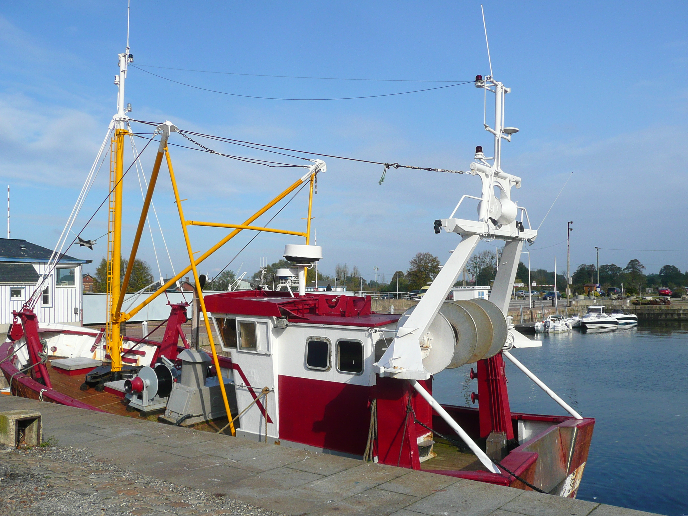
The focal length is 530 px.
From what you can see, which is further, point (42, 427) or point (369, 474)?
point (42, 427)

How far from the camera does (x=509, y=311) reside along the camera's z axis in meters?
61.3

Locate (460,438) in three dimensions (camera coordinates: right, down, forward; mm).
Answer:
(2301, 3580, 10480)

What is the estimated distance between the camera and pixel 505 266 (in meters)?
9.64

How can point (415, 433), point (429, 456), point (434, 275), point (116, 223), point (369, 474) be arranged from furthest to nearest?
1. point (434, 275)
2. point (116, 223)
3. point (429, 456)
4. point (415, 433)
5. point (369, 474)

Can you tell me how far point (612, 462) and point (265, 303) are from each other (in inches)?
415

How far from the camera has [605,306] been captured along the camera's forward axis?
6847 centimetres

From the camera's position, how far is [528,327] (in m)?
52.4

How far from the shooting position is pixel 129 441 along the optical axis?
7.82 meters

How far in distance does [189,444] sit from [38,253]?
2658 cm

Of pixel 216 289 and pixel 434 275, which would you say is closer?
pixel 216 289

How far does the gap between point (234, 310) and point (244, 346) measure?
686 mm

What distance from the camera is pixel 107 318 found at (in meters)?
16.2

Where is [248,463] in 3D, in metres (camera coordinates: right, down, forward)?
(-1.18, 2.54, 6.58)

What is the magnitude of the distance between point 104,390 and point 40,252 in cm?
1986

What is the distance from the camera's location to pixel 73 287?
94.5ft

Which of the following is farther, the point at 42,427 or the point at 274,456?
the point at 42,427

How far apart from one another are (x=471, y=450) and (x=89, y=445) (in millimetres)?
5937

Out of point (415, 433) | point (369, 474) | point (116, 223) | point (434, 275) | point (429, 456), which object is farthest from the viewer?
point (434, 275)

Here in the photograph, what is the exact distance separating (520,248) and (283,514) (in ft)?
20.7

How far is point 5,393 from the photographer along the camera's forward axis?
1663 cm

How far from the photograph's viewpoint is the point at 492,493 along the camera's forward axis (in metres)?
5.47

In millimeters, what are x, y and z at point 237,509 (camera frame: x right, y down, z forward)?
(-1017, 2412, 5106)
